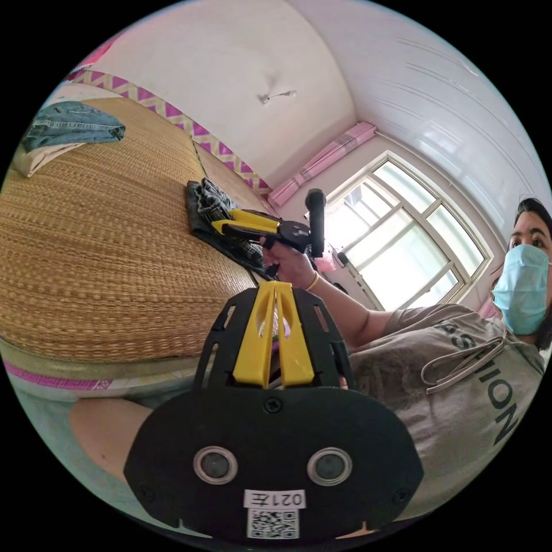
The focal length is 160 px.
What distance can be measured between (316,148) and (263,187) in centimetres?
124.9

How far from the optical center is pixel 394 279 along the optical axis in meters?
1.929

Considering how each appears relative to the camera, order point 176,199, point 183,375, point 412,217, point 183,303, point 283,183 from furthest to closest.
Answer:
point 283,183 > point 412,217 > point 176,199 > point 183,303 > point 183,375

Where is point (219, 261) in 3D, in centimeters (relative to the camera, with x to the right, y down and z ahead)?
(-14.9, -5.0, 39.8)

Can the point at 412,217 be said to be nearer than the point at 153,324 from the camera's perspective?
No

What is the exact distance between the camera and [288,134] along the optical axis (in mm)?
1979

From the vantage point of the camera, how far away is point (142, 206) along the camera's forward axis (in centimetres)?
26.3

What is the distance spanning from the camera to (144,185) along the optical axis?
0.295 m

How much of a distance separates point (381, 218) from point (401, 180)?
93.5 centimetres

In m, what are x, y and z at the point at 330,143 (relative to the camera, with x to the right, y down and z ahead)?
(0.995, -2.587, 2.316)

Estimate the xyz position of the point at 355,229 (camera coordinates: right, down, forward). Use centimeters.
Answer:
(120.0, -78.4, 226.1)

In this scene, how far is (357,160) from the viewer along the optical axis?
7.060 feet

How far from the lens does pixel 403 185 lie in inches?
76.43

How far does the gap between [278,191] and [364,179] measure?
1.556 m

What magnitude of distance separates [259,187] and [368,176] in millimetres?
1950

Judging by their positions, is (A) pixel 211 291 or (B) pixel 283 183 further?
(B) pixel 283 183

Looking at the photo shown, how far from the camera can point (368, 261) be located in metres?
2.134

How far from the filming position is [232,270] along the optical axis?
0.429m

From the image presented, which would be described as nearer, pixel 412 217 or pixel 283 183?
pixel 412 217

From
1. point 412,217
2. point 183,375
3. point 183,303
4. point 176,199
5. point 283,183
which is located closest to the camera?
point 183,375

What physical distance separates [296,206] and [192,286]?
2.672 meters

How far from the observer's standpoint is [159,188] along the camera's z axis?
13.68 inches

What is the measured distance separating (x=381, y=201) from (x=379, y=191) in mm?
195
